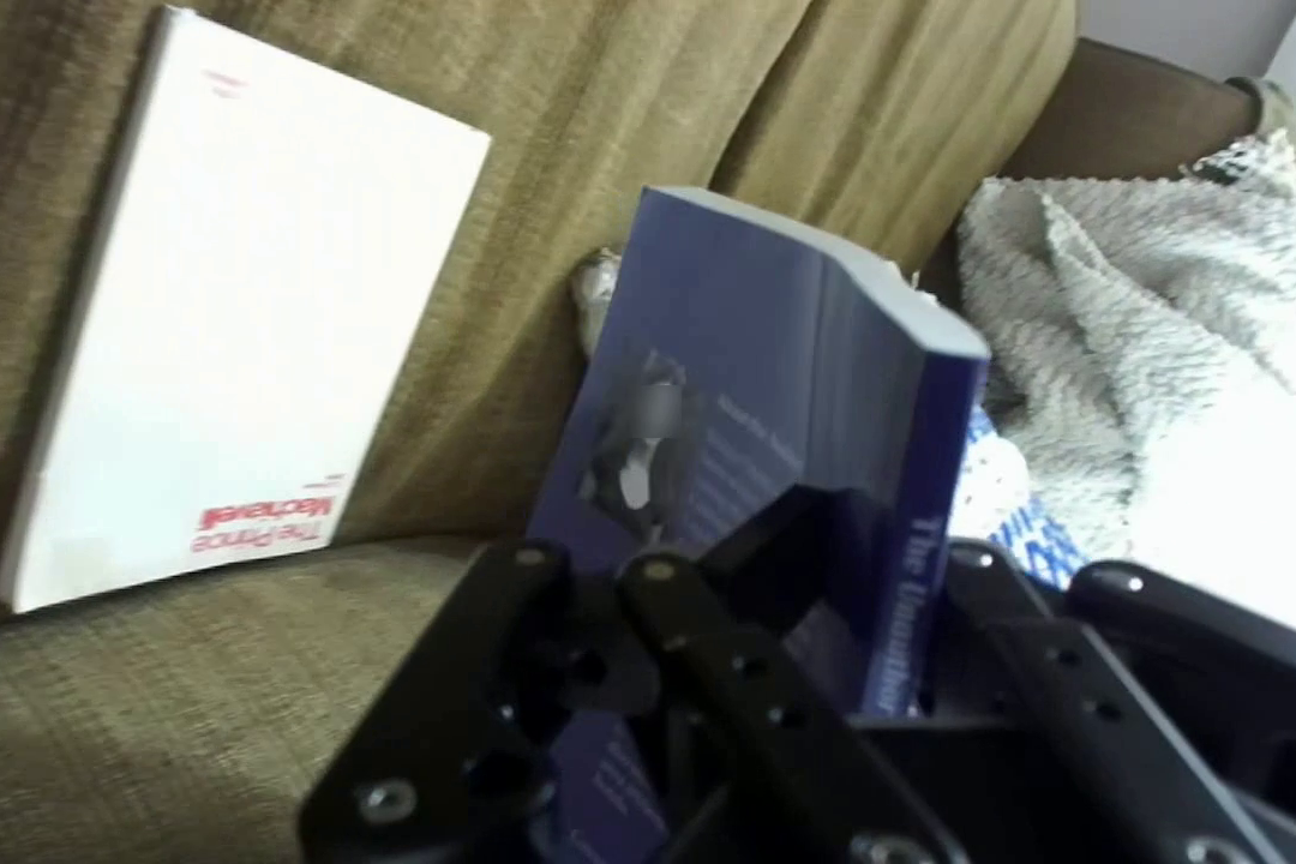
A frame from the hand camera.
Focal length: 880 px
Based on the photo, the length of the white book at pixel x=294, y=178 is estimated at 18.5 centimeters.
